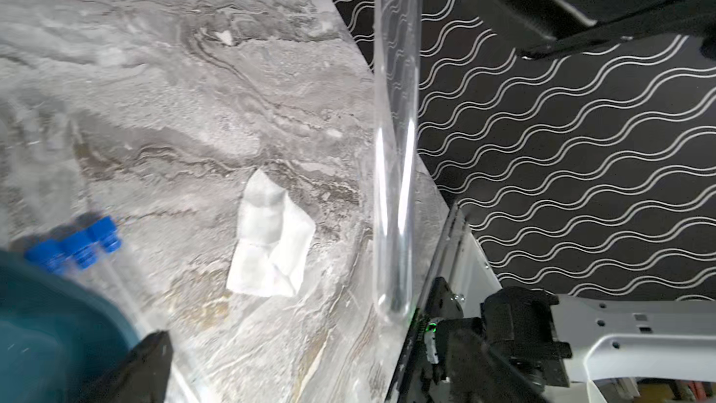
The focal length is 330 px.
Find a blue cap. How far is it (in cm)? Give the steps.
Location: (78, 243)
Endpoints: (70, 235), (91, 264)
Size in pixels = √((91 - 70)² + (264 - 235)²) = 36 px
True size ≈ 2.1 cm
Depth = focal length · true size / size in pixels = 330 · 2.1 / 36 = 19.2 cm
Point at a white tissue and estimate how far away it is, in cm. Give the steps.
Location: (273, 225)
Endpoints: (263, 296), (282, 188)
Size in pixels = √((282 - 263)² + (296 - 188)²) = 110 px
True size ≈ 10.1 cm
Depth = focal length · true size / size in pixels = 330 · 10.1 / 110 = 30.3 cm
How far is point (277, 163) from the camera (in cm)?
35.2
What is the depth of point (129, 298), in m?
0.216
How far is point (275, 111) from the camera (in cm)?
37.7
